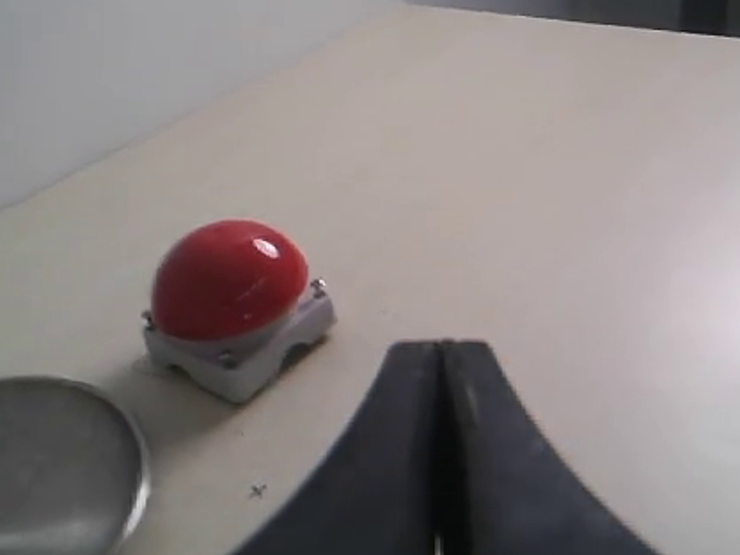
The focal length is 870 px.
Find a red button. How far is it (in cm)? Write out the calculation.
Position in the image: (236, 273)
Endpoints: (155, 280), (307, 280)
Apparent size = 307 − 155 = 152 px
Actual size ≈ 8.7 cm
Depth = focal length × actual size ÷ apparent size = 870 × 8.7 ÷ 152 = 49.8 cm
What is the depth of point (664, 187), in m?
0.669
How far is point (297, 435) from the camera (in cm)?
46.1
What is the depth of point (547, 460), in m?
0.086
